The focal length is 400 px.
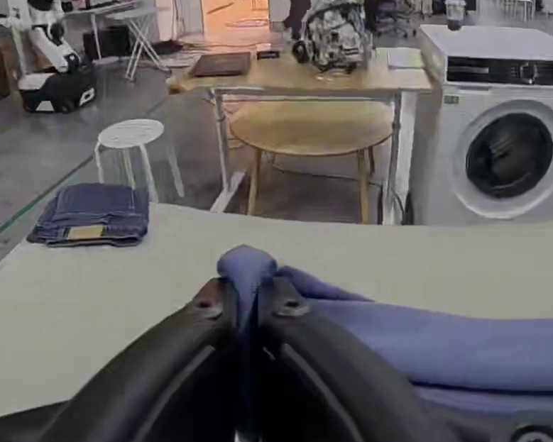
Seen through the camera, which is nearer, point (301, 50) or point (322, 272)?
point (322, 272)

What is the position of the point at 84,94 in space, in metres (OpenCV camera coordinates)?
(-1.727, -1.062, 3.207)

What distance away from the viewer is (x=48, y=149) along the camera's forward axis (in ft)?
8.717

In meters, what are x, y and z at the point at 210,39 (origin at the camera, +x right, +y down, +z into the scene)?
(-0.952, -2.612, 5.372)

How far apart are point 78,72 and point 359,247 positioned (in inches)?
126.74

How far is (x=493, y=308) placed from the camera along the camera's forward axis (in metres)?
0.696

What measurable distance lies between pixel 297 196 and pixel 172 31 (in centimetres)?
471.1

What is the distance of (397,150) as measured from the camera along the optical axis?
64.92 inches

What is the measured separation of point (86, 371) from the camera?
1.955 ft

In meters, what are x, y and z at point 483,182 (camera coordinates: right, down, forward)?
(0.773, -0.102, 1.405)

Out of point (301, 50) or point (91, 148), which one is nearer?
point (301, 50)

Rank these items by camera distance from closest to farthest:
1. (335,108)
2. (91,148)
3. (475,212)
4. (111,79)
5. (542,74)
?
1. (542,74)
2. (475,212)
3. (335,108)
4. (91,148)
5. (111,79)

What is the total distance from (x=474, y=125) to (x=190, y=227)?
982mm

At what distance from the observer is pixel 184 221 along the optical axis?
3.161 feet

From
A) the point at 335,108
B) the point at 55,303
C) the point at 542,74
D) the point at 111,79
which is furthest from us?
the point at 111,79

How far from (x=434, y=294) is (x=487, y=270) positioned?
0.459 ft

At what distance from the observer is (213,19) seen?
5.940 meters

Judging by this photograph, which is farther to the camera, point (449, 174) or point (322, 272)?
point (449, 174)

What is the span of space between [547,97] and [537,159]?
25.9 centimetres

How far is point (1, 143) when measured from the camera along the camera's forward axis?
8.944 ft

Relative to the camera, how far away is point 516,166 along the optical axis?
135.1cm

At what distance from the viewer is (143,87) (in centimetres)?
381.5

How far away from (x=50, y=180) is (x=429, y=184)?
2.159 meters
